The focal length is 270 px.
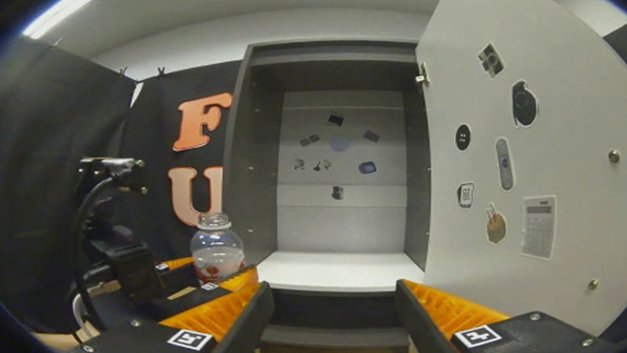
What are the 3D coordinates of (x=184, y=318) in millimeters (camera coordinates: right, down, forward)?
(-59, 70, 89)

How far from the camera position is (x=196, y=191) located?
1011 mm

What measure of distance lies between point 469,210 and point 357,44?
47.6 centimetres

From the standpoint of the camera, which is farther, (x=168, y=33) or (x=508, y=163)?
(x=168, y=33)

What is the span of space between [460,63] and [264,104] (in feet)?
1.544

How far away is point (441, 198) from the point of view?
36.5 centimetres

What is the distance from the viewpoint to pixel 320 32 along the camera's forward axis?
1576 mm

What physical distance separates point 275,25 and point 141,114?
1191 millimetres

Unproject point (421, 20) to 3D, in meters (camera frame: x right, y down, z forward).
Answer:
(0.806, -1.386, 1.532)

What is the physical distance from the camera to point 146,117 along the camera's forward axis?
106.0 cm

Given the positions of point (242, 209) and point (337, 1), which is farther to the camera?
point (337, 1)

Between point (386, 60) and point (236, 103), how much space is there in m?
0.335

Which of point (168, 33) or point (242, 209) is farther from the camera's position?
point (168, 33)

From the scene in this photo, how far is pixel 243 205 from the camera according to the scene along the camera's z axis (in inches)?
20.53

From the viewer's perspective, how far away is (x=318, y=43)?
1.736 feet

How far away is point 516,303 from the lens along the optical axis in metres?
0.139

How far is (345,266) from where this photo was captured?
1.954 feet

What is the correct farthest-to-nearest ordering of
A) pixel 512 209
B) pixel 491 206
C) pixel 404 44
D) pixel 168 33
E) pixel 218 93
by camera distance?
pixel 168 33
pixel 218 93
pixel 404 44
pixel 491 206
pixel 512 209

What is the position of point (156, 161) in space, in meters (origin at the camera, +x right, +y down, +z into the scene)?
(-0.728, -0.085, 1.039)

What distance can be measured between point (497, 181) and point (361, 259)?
0.520 m

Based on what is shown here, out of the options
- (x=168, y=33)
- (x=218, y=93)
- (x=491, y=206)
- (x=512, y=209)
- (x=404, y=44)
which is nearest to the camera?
(x=512, y=209)

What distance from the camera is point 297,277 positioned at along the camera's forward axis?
0.526 meters

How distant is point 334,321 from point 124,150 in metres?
1.265
